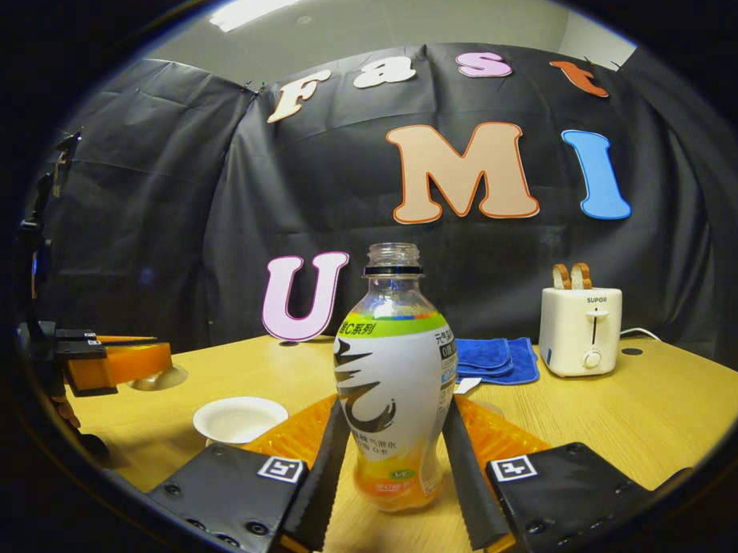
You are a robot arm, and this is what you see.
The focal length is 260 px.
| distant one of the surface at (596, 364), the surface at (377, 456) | The surface at (596, 364) |
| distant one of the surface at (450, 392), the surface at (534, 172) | The surface at (534, 172) |
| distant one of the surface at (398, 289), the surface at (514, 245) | The surface at (514, 245) |
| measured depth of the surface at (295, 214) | 82cm |
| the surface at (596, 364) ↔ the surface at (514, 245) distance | 38cm |
